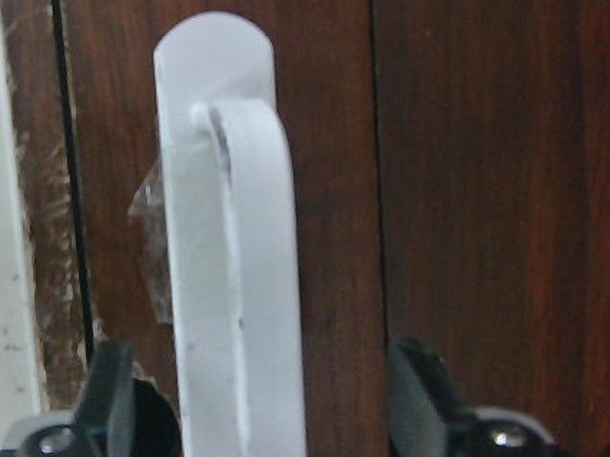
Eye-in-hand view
The separation between the fingertips and the handle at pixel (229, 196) measures 46 millimetres.
